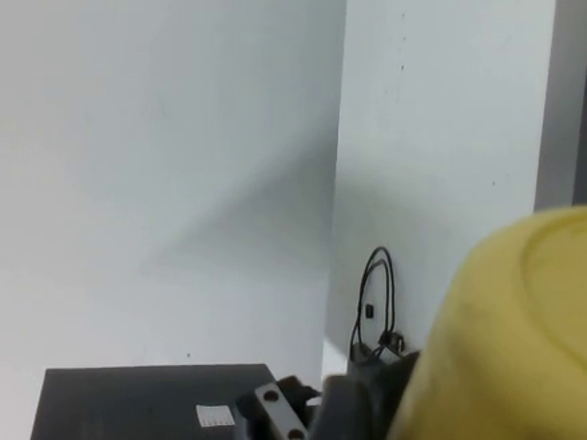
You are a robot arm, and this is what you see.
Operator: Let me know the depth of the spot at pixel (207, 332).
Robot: 1.145m
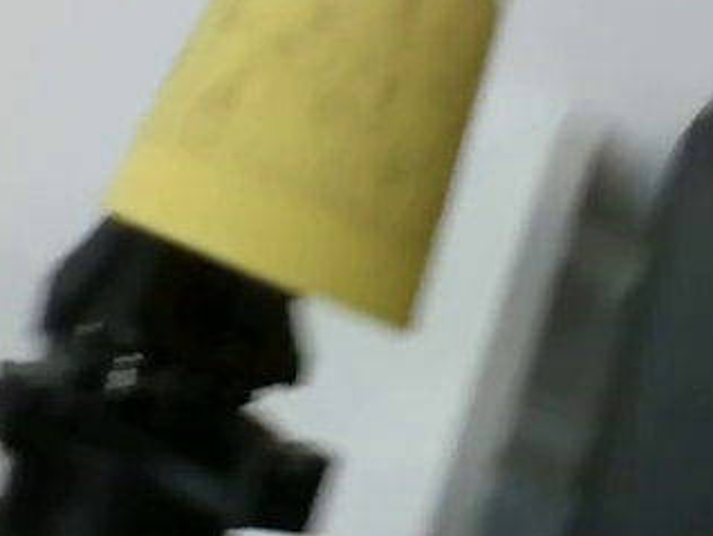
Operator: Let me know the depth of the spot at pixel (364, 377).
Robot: 0.986m
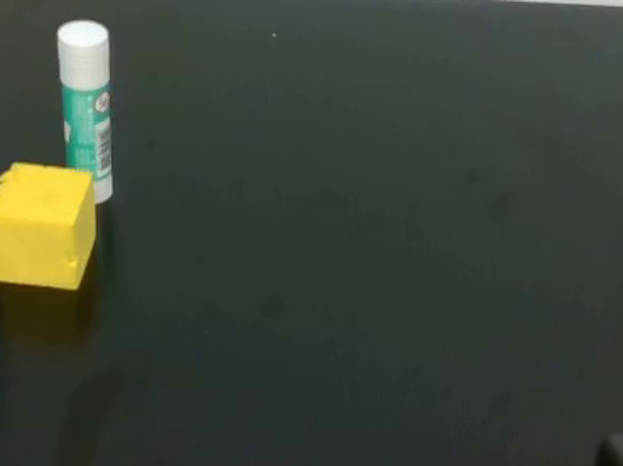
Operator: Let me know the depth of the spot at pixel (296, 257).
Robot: 0.372m
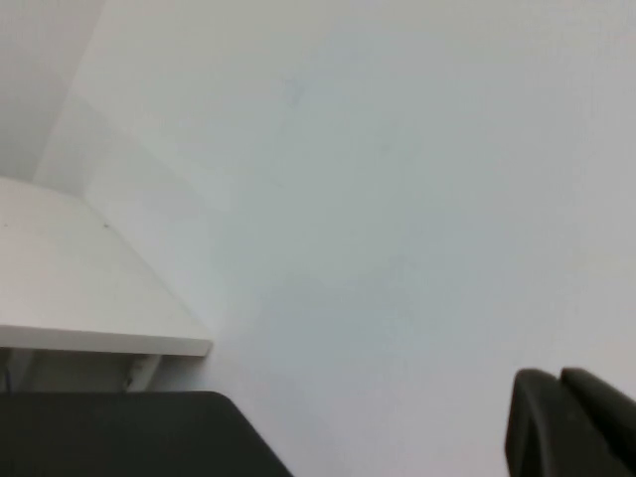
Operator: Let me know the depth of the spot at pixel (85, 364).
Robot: 0.986m
